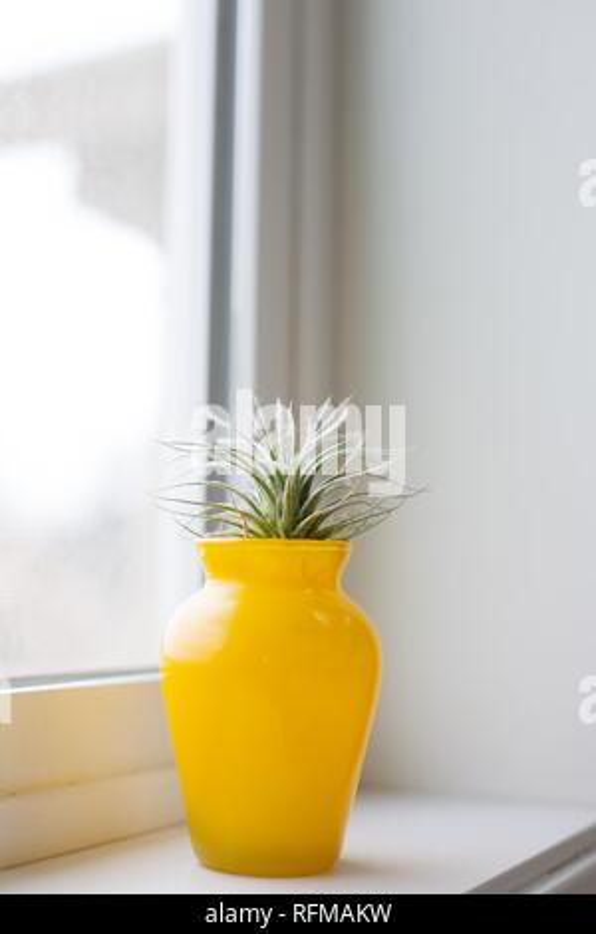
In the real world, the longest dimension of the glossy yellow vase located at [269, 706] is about 0.15 m.
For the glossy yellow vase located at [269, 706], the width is 0.09 m.
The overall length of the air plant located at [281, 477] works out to 0.13 m.
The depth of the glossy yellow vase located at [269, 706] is 0.93 m.
